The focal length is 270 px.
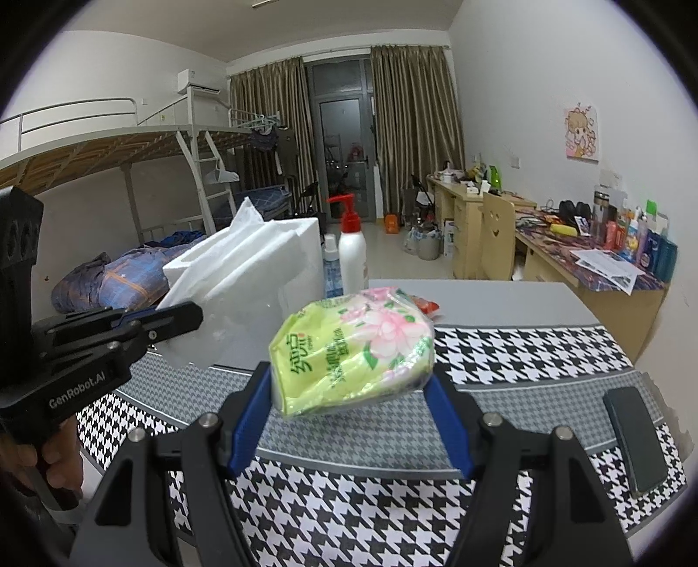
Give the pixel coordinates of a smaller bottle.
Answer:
(333, 266)

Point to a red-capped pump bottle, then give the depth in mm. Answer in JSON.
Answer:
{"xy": [351, 249], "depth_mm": 355}

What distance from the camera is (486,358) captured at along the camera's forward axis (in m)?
0.323

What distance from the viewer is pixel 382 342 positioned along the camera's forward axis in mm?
110

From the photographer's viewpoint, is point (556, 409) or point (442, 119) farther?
point (442, 119)

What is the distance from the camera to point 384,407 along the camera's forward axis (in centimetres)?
27.8

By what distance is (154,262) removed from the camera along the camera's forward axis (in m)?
1.204

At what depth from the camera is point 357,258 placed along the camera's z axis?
1.182ft

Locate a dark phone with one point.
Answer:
(635,436)

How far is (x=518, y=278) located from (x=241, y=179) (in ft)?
13.105

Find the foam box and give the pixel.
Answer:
[311,251]

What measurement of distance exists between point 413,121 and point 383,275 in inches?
93.87

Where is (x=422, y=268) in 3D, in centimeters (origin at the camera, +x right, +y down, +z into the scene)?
(66.7, -25.6, 236.5)

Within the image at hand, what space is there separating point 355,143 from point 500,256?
10.499ft

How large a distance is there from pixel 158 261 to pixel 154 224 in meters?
1.482

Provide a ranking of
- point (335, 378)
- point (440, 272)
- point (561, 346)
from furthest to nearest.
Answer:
point (440, 272) > point (561, 346) > point (335, 378)

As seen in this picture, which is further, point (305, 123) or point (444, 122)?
point (305, 123)

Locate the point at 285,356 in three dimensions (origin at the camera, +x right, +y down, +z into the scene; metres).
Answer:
(-0.027, 0.025, 0.110)

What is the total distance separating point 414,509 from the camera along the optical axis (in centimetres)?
17.0

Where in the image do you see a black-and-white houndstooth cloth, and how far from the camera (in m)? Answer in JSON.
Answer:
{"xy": [524, 349], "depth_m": 0.323}

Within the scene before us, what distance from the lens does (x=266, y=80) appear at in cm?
284.4

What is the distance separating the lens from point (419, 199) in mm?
2933

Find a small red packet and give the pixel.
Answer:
(425,305)
